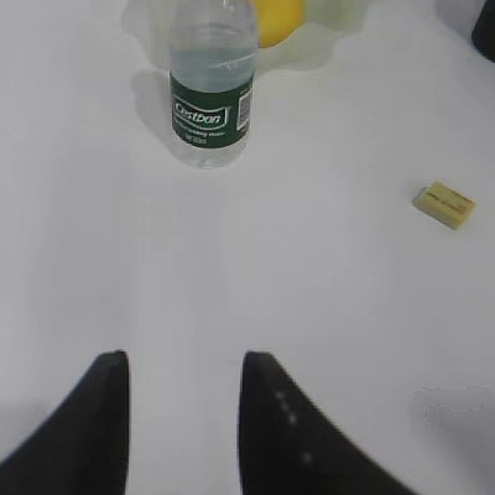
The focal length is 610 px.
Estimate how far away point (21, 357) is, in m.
0.38
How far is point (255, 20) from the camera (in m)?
0.39
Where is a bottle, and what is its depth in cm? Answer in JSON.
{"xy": [214, 20], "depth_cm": 37.5}
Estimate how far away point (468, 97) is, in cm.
50.8
